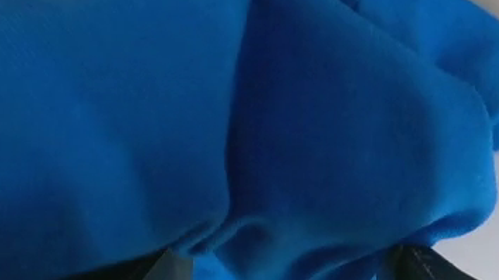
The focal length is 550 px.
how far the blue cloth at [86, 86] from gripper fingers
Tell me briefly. 2.8 inches, roughly.
